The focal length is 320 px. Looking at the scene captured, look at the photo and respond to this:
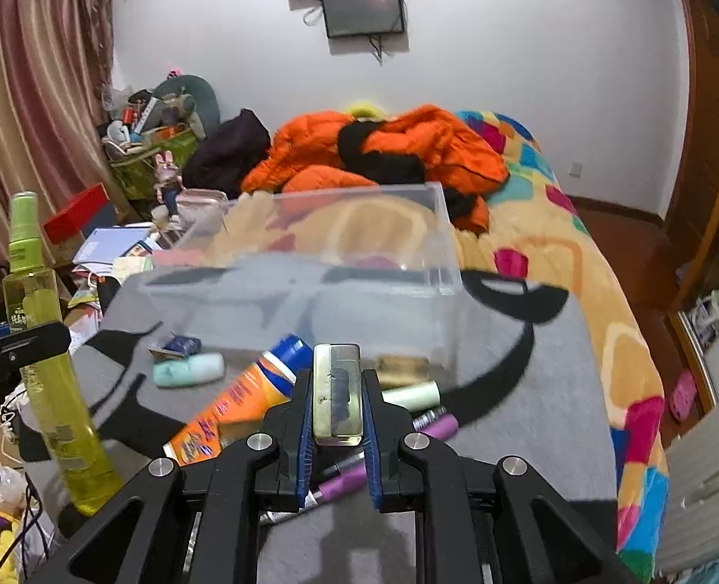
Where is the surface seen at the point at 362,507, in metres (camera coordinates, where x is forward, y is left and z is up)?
(0.160, -0.004, -0.128)

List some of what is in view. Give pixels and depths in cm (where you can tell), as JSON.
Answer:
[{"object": "orange jacket", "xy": [390, 149], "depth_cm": 67.3}, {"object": "tan block", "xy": [400, 364], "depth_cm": 22.5}, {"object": "clear plastic bin", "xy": [338, 247]}, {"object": "purple pen", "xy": [434, 429]}, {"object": "blue packet", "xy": [180, 344], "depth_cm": 24.8}, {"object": "pale green tube", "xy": [411, 395], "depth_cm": 20.2}]

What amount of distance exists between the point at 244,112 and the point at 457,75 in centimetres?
113.9

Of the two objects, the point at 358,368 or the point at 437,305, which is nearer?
the point at 358,368

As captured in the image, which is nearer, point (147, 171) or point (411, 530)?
point (411, 530)

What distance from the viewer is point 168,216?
1.010 metres

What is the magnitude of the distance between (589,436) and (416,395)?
5.38 inches

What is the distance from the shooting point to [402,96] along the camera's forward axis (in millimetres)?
1494

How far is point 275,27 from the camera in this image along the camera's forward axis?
1254 millimetres

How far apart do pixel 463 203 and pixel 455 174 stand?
102mm

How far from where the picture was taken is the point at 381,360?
228 millimetres

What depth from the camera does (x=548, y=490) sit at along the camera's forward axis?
5.4cm

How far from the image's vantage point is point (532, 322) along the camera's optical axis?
0.241m

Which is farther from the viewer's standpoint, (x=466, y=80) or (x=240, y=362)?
(x=466, y=80)

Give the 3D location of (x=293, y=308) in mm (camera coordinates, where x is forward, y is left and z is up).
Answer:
(223, 46, -11)

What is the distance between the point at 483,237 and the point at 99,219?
4.166 feet

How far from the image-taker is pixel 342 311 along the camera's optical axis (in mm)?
211

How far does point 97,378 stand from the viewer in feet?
0.787
